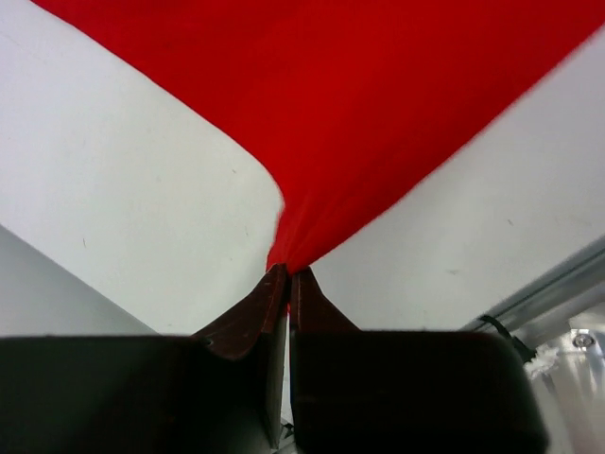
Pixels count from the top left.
1. From the camera, how far is the surface at (x=129, y=260), in centimeters? No need to be exact. Number only.
31
2. Work out which of the surface at (x=356, y=144) and the surface at (x=317, y=272) is closer to the camera.
surface at (x=356, y=144)
3. the depth at the surface at (x=99, y=174), in centimeters? No need to be exact. Number only.
27
4. For my depth test, please say which of the surface at (x=181, y=17) and the surface at (x=73, y=333) is the farther object.
surface at (x=73, y=333)
5. Depth estimate for the surface at (x=486, y=235), please. (Unit: centimeters) No need to be exact. Number only.
21
